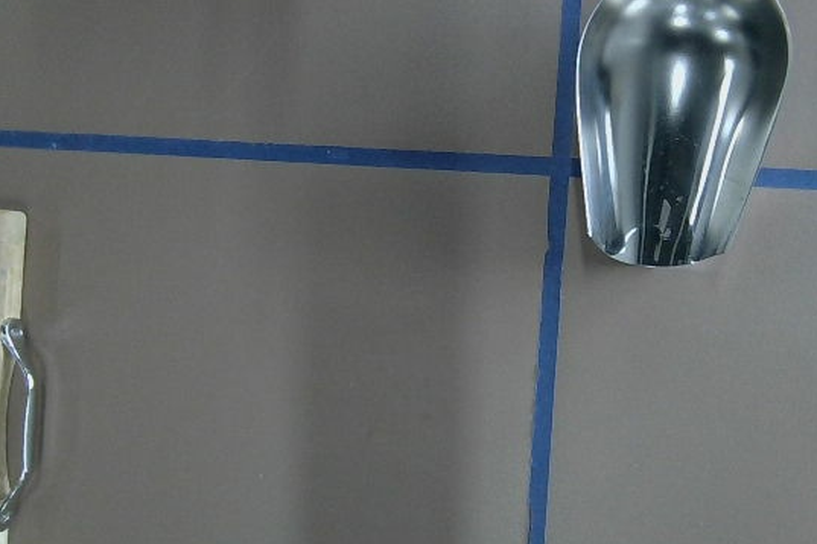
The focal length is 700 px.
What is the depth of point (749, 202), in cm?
36.5
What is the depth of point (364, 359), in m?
0.384
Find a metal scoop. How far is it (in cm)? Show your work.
Location: (683, 44)
Endpoints: (577, 72), (785, 72)
Size in pixels = 785 - 577 = 208 px
Physical size ≈ 9.6 cm
Depth = focal length · physical size / size in pixels = 700 · 9.6 / 208 = 32.3 cm
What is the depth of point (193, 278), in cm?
39.5
